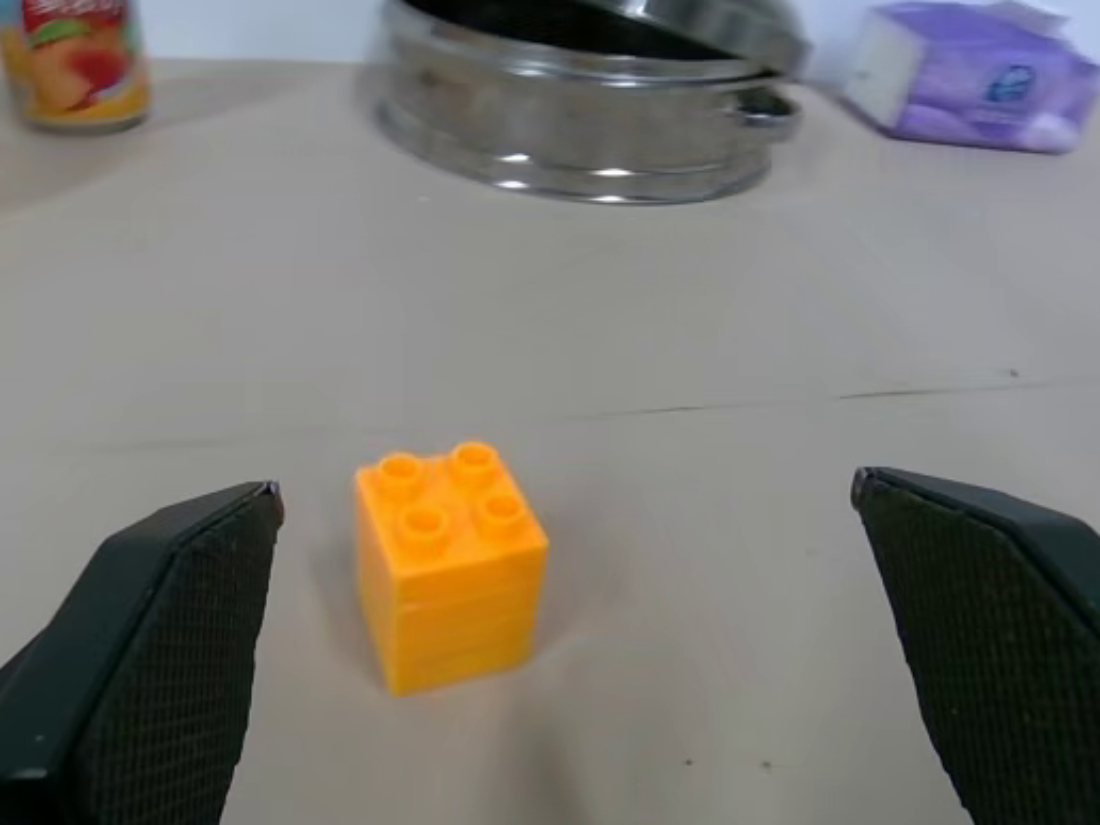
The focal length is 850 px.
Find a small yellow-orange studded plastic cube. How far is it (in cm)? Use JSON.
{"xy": [448, 563], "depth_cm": 15.4}
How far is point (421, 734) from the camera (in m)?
0.169
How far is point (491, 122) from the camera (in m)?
0.375
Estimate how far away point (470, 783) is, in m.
0.162
